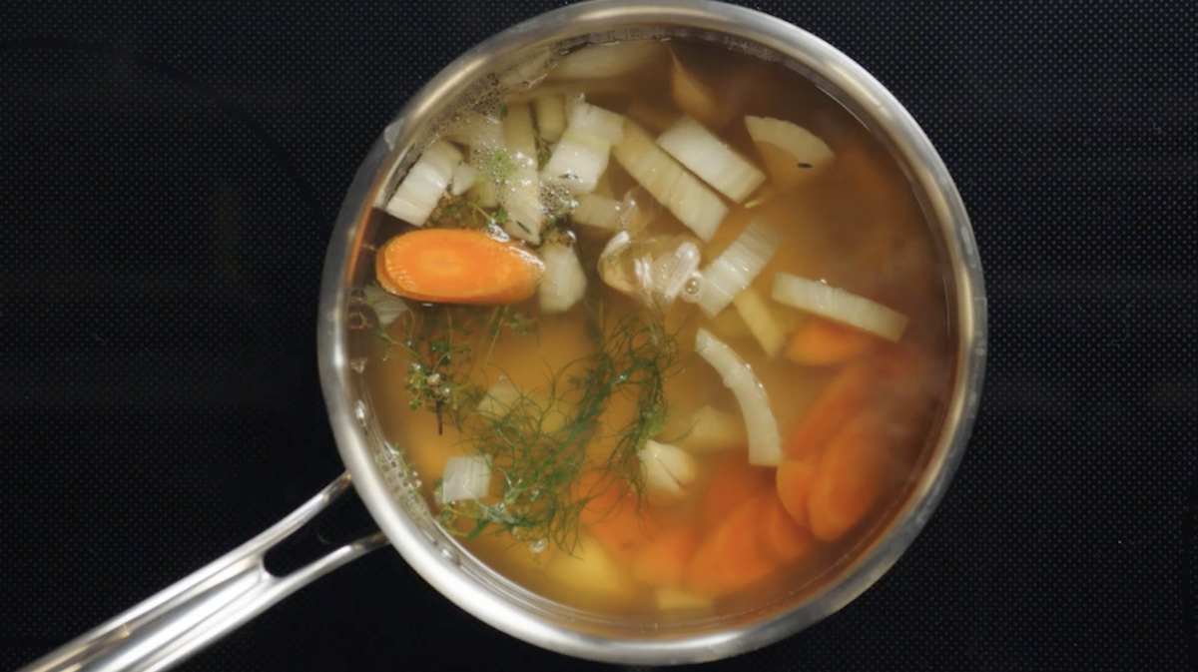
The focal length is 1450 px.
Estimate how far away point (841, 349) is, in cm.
44.6
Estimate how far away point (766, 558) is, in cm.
45.0
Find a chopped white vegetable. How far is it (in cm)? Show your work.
Position in the image: (521, 176)
Endpoints: (517, 103), (525, 240)
Apparent size = sqrt((525 - 517)^2 + (240 - 103)^2) = 137 px
Actual size: about 4.2 cm
Depth = focal length * actual size / apparent size = 1450 * 4.2 / 137 = 44.5 cm
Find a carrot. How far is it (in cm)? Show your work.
Position in the image: (456, 268)
Endpoints: (375, 262), (541, 274)
Apparent size = sqrt((541 - 375)^2 + (274 - 262)^2) = 166 px
Actual size: about 5.0 cm
Depth = focal length * actual size / apparent size = 1450 * 5.0 / 166 = 43.7 cm
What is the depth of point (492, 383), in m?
0.446
